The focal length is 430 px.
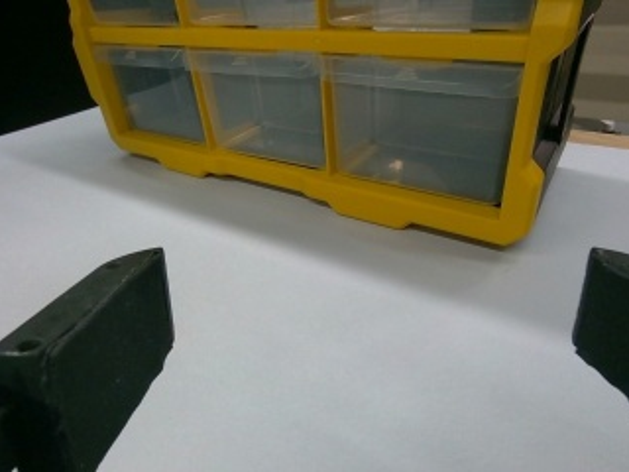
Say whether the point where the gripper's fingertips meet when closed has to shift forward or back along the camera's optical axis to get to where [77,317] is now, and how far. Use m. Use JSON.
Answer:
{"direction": "back", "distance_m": 0.046}

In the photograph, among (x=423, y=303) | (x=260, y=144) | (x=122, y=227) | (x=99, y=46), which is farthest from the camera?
(x=99, y=46)

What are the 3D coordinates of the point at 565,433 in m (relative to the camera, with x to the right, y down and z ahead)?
(0.093, 0.074, 0.154)

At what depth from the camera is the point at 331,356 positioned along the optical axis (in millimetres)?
196

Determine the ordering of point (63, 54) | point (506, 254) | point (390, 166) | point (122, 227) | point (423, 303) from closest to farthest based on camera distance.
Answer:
point (423, 303)
point (506, 254)
point (390, 166)
point (122, 227)
point (63, 54)

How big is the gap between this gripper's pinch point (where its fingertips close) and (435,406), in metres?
0.092

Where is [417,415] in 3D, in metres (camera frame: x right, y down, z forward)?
(0.041, 0.071, 0.167)

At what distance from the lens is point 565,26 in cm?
17.7

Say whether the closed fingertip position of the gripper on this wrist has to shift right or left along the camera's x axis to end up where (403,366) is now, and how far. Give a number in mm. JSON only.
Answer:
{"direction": "right", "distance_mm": 26}

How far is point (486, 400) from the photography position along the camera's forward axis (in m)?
0.169

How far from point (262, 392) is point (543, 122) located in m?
0.205

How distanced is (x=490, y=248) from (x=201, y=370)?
0.579 ft

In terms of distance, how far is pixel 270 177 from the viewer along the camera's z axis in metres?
0.334

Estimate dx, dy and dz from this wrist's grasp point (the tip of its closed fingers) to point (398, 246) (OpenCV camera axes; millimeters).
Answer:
(38, 0, 153)

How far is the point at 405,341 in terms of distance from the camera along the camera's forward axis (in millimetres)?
200

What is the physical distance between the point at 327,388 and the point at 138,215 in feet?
0.714

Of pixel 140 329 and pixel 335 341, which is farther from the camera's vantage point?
pixel 335 341

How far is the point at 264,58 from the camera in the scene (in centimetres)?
28.2

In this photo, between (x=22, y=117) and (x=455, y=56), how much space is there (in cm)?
127.5

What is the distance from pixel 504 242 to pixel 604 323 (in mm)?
164

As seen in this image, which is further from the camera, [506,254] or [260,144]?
[260,144]

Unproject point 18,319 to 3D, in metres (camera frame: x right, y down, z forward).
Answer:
(-0.161, 0.045, 0.238)

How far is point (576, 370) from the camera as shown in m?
0.177

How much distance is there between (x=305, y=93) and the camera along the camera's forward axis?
287 mm

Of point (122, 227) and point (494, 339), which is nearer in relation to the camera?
point (494, 339)

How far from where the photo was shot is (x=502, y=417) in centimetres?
16.2

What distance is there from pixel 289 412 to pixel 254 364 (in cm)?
3.1
